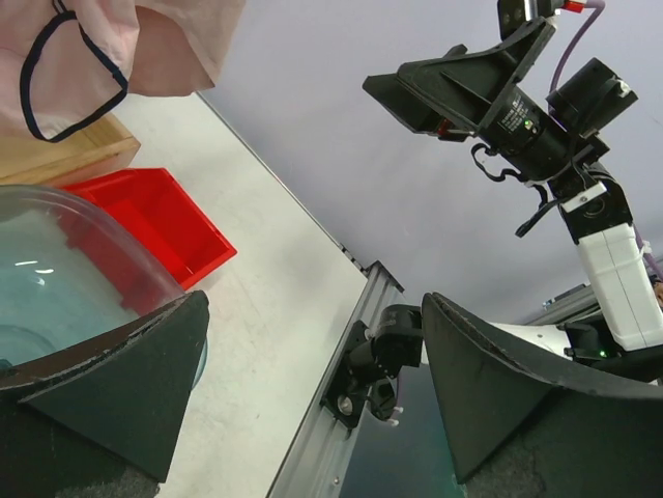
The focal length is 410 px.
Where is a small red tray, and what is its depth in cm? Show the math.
Position in the image: (146, 199)
Edge pixels: (109, 174), (219, 266)
Span in the image = √((219 - 109)² + (266 - 174)²) = 143 px
True span ≈ 17.1 cm
Depth = focal length · true span / span in the image = 410 · 17.1 / 143 = 49.0 cm
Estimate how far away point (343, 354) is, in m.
0.654
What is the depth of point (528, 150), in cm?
39.3
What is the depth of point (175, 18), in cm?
35.6
